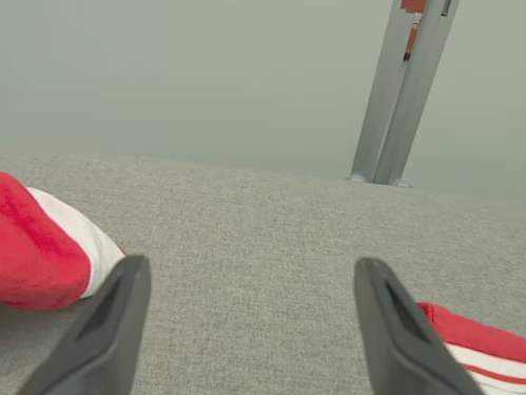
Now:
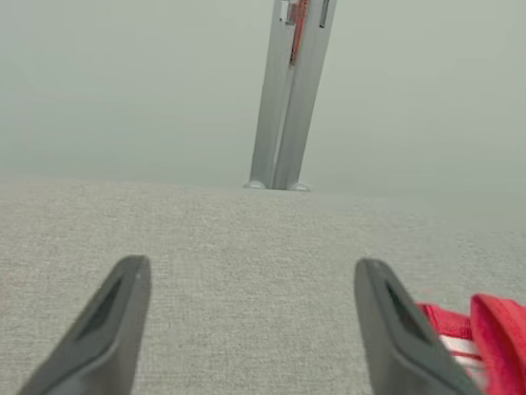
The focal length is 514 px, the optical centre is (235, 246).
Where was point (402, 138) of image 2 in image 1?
[519, 138]
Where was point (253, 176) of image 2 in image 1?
[355, 169]
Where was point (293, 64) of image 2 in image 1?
[409, 54]
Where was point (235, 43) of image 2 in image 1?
[350, 30]
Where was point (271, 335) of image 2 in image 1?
hidden
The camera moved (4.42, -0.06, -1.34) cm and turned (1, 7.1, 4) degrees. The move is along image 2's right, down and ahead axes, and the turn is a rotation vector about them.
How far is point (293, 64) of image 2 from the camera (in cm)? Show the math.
Same point in image 1: (409, 54)
Lens distortion: small
Corrected for the turn = (409, 54) rotated by (-1, -7.1, -4) degrees = (327, 61)
Parallax in x = 327 − 293 = 34 px
Pixels from centre = 327 − 235 = 92 px
Depth = (focal length × move right − pixels from centre × move ahead) / parallax = (514 × 4.42 − 92 × (-1.34)) / 34 = (2271.88 − (-123.28)) / 34 = 2395.16 / 34 = 70.4 cm
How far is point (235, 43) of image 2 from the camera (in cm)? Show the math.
Same point in image 1: (350, 30)
Lens distortion: small
Corrected for the turn = (350, 30) rotated by (-1, -7.1, -4) degrees = (270, 39)
Parallax in x = 270 − 235 = 35 px
Pixels from centre = 270 − 235 = 35 px
Depth = (focal length × move right − pixels from centre × move ahead) / parallax = (514 × 4.42 − 35 × (-1.34)) / 35 = (2271.88 − (-46.9)) / 35 = 2318.78 / 35 = 66.3 cm
